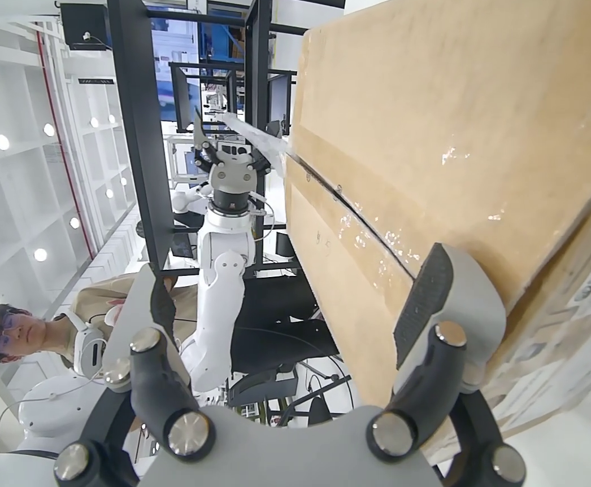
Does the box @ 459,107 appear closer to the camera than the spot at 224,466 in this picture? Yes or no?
no

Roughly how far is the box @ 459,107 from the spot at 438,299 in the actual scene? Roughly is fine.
The distance of the box @ 459,107 from the spot at 438,299 is about 7cm.

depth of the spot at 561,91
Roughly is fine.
Measured from the camera, the spot at 561,91 is 6cm away.

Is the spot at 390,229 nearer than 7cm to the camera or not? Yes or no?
no

